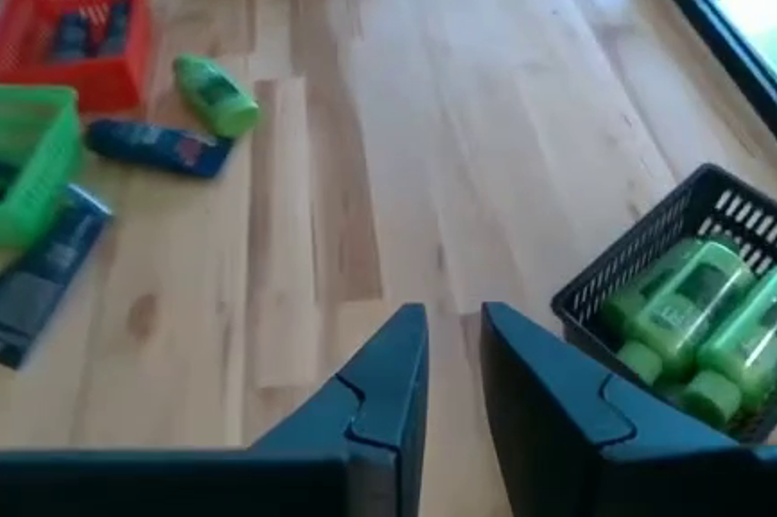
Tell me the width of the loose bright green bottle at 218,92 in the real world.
~4.0 centimetres

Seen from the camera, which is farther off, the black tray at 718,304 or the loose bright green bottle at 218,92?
The loose bright green bottle

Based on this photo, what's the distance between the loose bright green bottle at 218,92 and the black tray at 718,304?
~37.7 centimetres

